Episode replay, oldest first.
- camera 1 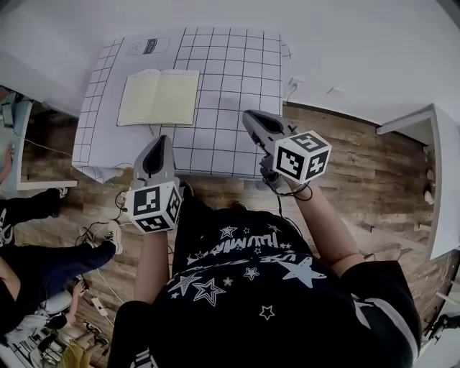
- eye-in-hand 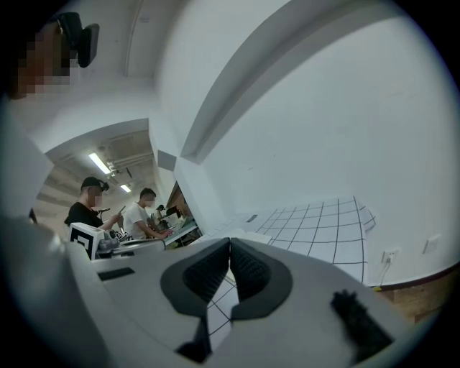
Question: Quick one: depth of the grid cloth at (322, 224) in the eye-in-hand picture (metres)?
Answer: 0.285

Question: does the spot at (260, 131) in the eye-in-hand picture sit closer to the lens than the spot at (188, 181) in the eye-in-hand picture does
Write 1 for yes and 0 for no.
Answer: 1

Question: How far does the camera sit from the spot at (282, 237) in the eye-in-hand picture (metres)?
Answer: 0.339

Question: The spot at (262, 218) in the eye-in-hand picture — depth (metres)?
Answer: 0.575

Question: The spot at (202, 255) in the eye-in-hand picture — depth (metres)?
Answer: 0.068

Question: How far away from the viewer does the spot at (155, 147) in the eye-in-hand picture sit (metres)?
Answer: 0.939

